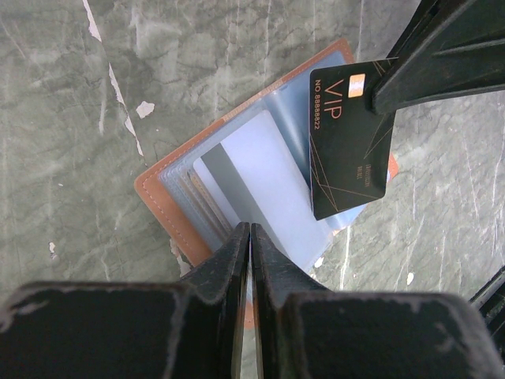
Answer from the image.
**If the open card holder @ (x=154, y=185) is the target, which direction of camera turn would correct the aim, right or left?**
left

**Which side of centre, left or right, is the only one the part of the open card holder @ (x=154, y=185) is absent from?**
right

